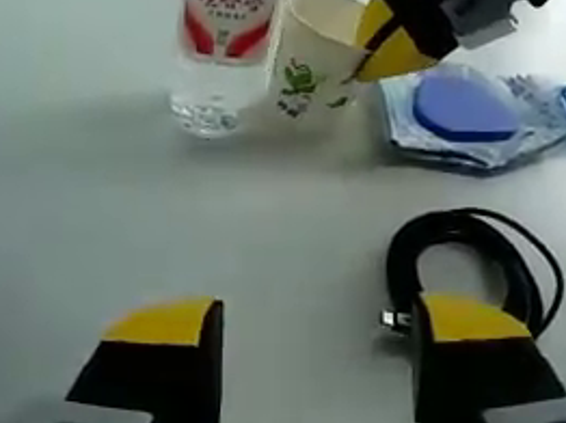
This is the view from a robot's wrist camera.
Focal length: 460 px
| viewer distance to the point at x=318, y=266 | 243 mm |
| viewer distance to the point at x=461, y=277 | 258 mm |
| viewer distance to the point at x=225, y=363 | 199 mm |
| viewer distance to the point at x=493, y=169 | 330 mm |
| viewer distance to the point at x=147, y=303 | 207 mm |
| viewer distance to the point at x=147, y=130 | 273 mm |
